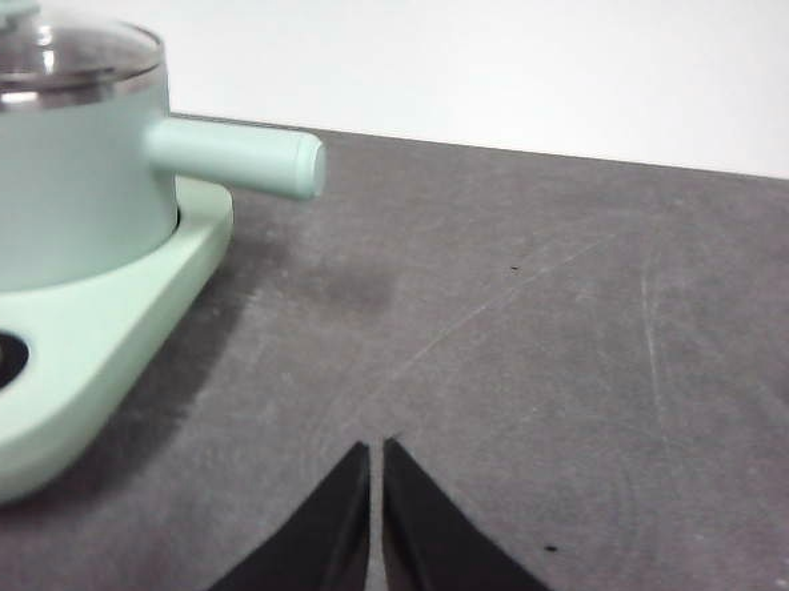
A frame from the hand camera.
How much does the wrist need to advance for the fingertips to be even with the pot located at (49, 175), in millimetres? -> Still 157mm.
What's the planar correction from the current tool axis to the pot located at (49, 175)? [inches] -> It's 5.4in to the left and 1.4in up.
